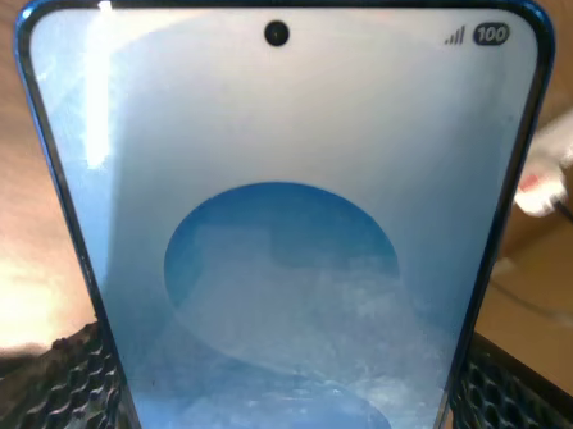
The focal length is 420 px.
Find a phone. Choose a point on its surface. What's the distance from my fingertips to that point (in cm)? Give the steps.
Where the fingertips would meet: at (288, 349), depth ≈ 9.5 cm
Phone: at (285, 131), depth ≈ 6.3 cm
Forward = object depth - fingertip depth = 6.3 - 9.5 = -3.2 cm
Right of the fingertips ≈ 0.0 cm
Down from the fingertips ≈ -4.4 cm
Distance = sqrt(forward^2 + right^2 + down^2) = sqrt((-3.2)^2 + 0.0^2 + (-4.4)^2) = 5.4 cm
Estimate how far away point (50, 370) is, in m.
0.079
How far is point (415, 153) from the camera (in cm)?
6.4
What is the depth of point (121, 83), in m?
0.061
